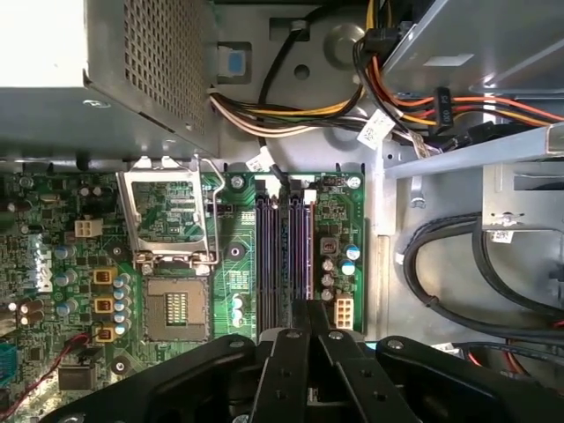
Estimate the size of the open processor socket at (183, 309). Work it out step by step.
Physical span ≈ 3.9 cm
Opposite edges: (146, 309), (208, 309)
Apparent span = 208 - 146 = 62 px
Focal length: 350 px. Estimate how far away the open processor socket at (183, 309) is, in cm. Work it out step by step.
Depth = focal length · physical span / apparent span = 350 · 3.9 / 62 = 22.0 cm
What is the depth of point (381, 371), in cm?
9.0
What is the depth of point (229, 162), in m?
0.225
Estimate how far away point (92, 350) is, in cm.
22.2
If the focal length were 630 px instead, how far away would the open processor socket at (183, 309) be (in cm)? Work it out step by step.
Depth = focal length · physical span / apparent span = 630 · 3.9 / 62 = 39.6 cm
